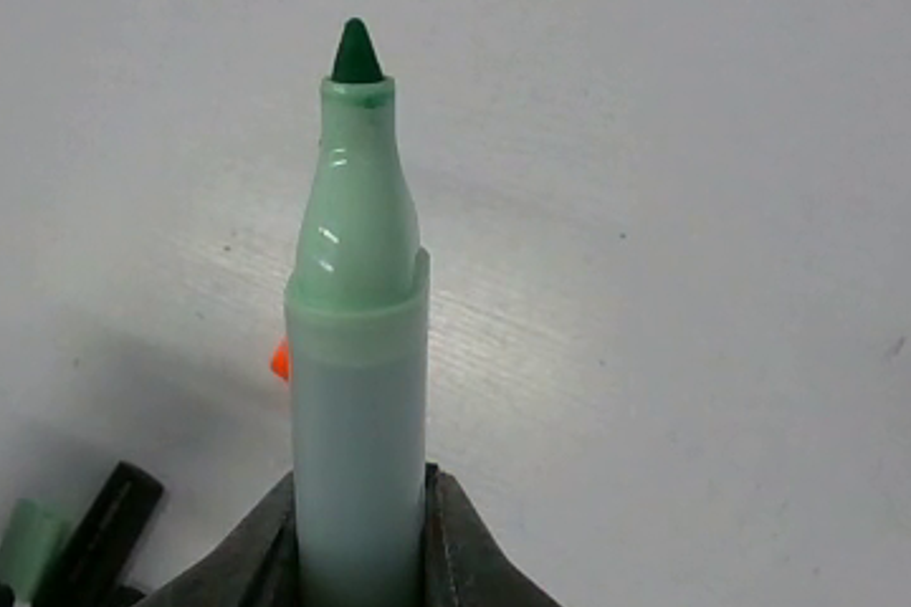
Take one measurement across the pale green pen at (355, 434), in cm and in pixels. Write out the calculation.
Actual size: about 1.4 cm
Opposite edges: (293, 433), (422, 436)
Size in pixels = sqrt((422 - 293)^2 + (436 - 433)^2) = 129 px
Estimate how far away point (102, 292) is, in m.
0.445
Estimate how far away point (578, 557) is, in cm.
36.3
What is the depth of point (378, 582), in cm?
9.9
